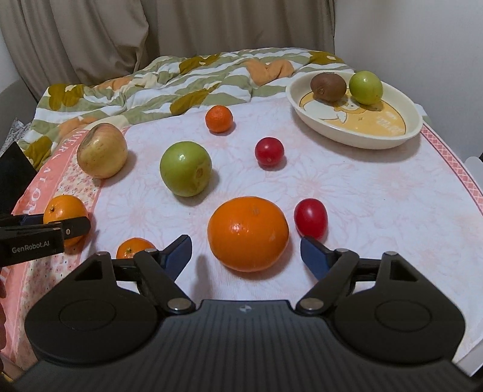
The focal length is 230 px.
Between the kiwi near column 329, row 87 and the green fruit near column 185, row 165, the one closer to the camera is the green fruit.
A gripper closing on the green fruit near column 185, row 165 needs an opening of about 4.9 cm.
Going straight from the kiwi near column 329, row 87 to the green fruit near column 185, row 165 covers 23.3 cm.
